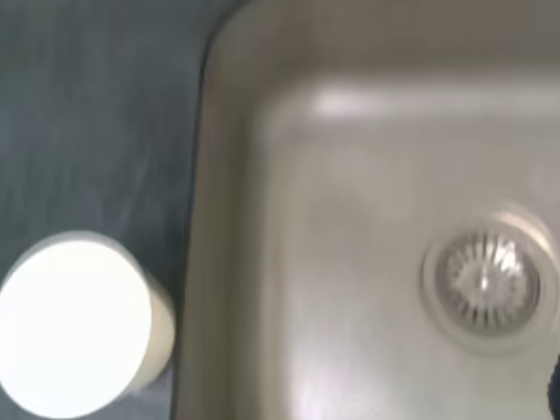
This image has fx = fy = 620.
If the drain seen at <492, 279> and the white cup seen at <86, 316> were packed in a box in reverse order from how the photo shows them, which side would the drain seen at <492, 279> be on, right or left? left
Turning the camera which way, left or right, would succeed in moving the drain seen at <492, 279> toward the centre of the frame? right
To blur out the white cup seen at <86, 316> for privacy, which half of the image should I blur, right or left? left
